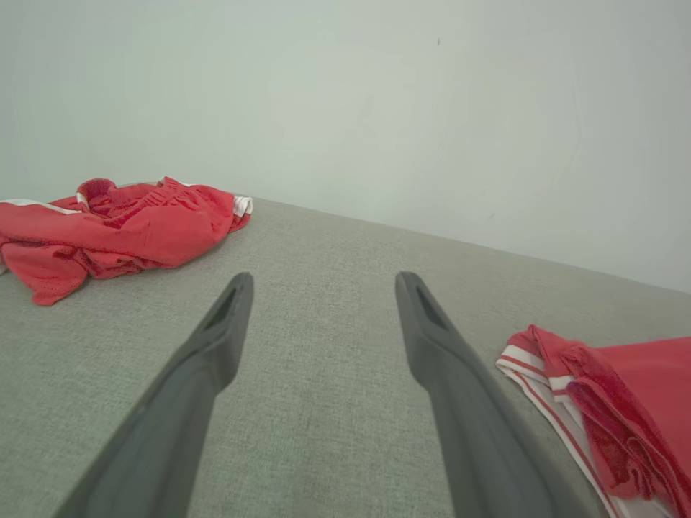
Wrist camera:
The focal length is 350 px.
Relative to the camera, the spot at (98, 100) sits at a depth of 586 mm.
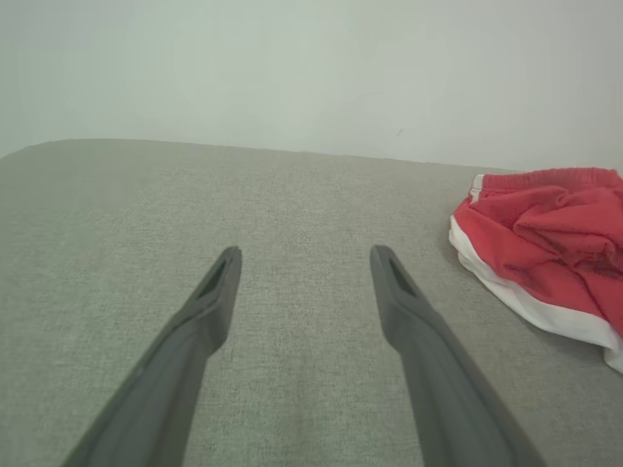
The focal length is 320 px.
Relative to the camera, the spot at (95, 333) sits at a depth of 182 mm.
